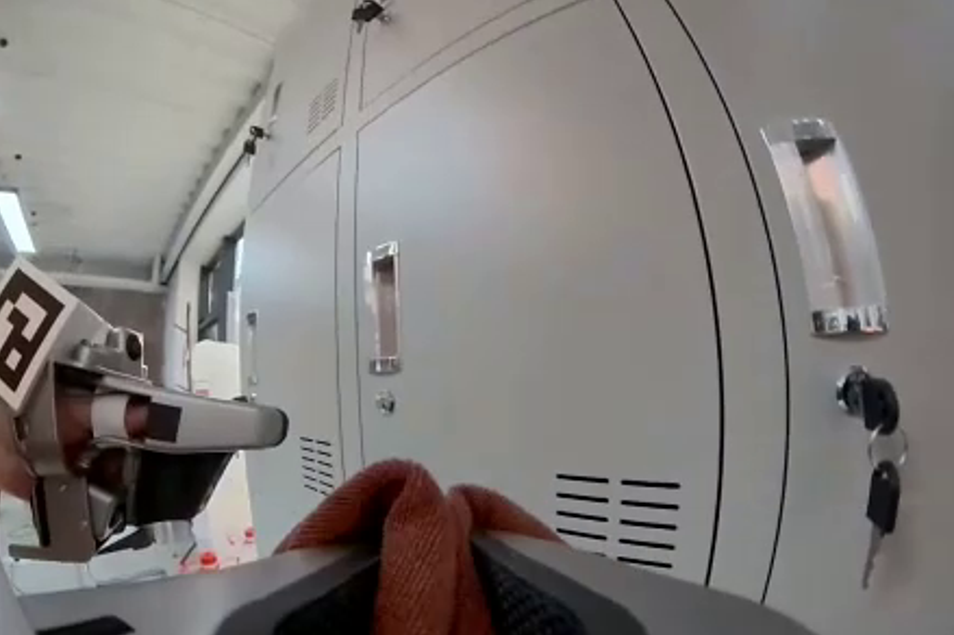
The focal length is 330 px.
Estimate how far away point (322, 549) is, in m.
0.087
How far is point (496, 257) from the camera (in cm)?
20.2
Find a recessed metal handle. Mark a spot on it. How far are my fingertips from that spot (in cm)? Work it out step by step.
Where the fingertips would meet: pixel (422, 521), depth ~ 10.7 cm
Recessed metal handle: pixel (383, 262), depth ~ 26.8 cm
Forward = object depth - fingertip depth = 26.8 - 10.7 = 16.1 cm
Right of the fingertips ~ -4.3 cm
Down from the fingertips ~ -14.1 cm
Straight-line distance = sqrt(forward**2 + right**2 + down**2) = sqrt(16.1**2 + (-4.3)**2 + (-14.1)**2) = 21.8 cm
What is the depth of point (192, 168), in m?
2.039
